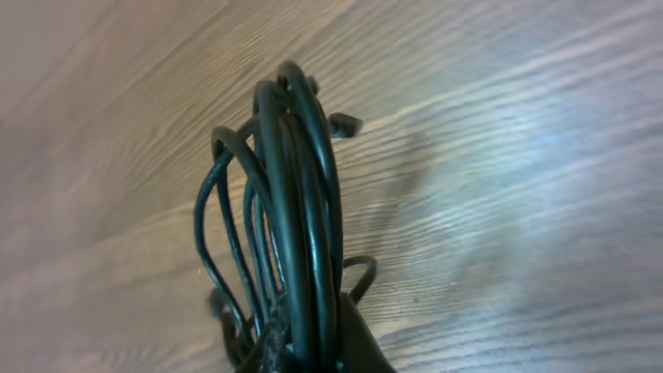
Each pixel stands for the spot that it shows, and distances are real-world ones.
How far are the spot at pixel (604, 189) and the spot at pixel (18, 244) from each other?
38.3 inches
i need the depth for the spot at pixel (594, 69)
8.4 inches
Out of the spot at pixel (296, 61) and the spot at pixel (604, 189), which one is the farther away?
the spot at pixel (296, 61)
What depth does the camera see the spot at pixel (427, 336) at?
10.1 inches
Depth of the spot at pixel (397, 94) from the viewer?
11.1 inches
